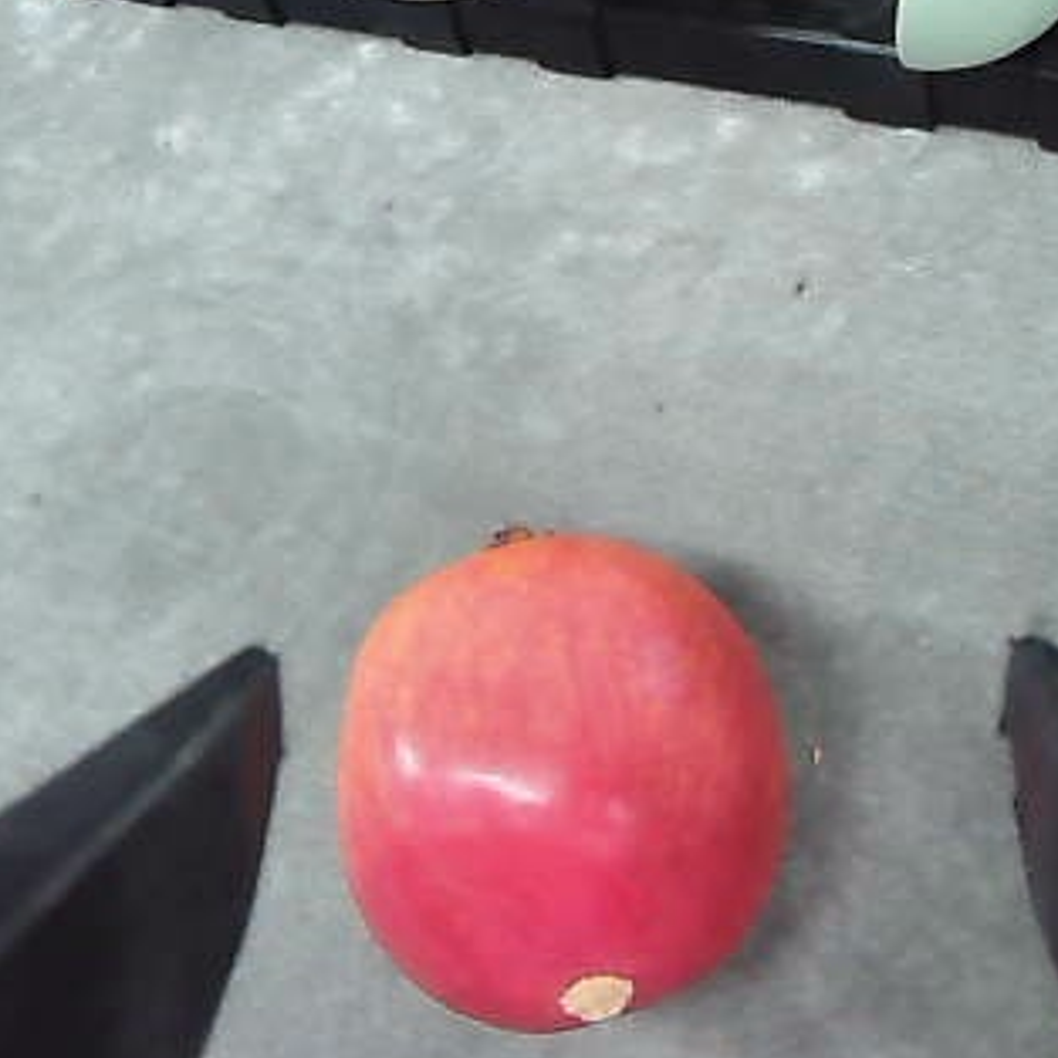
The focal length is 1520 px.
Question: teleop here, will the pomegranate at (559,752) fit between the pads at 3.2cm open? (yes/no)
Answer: no

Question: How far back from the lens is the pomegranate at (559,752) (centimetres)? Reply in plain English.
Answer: The pomegranate at (559,752) sits about 22.9cm away.

